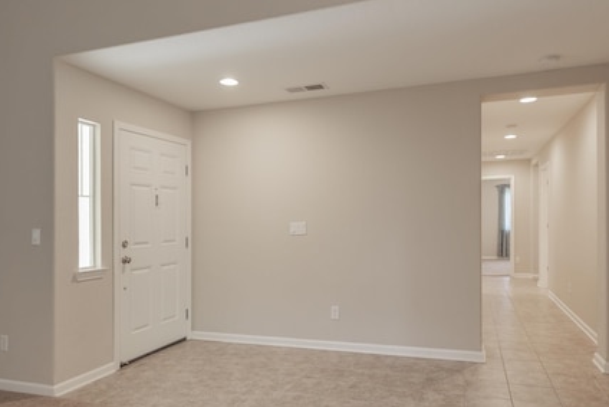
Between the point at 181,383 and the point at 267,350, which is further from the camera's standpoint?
the point at 267,350

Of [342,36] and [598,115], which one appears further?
[598,115]

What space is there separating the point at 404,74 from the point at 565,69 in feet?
4.24

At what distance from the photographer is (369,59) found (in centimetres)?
349

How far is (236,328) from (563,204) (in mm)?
4526

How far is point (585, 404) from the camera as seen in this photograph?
310 centimetres

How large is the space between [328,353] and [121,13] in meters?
3.30

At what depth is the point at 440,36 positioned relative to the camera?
304cm

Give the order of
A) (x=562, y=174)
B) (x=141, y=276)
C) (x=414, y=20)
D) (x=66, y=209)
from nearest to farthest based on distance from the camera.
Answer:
(x=414, y=20) < (x=66, y=209) < (x=141, y=276) < (x=562, y=174)

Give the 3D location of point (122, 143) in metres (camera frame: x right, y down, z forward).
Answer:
(-1.56, -0.52, 4.10)

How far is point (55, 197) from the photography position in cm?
349

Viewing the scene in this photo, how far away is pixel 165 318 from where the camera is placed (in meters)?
4.67

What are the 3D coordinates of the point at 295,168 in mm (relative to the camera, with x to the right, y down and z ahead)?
(-90, -348, 4717)

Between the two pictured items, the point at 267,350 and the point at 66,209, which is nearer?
the point at 66,209

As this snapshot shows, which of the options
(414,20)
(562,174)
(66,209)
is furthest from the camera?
(562,174)

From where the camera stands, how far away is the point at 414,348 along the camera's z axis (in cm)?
422

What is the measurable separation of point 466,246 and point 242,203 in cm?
226

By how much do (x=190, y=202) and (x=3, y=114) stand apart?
188cm

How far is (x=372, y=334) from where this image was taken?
14.4 feet

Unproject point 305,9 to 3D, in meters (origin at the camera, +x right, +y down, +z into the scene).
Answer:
(0.01, -1.12, 2.70)

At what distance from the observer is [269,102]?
4774 millimetres

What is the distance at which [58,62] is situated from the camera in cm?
353

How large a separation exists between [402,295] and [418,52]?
7.02ft
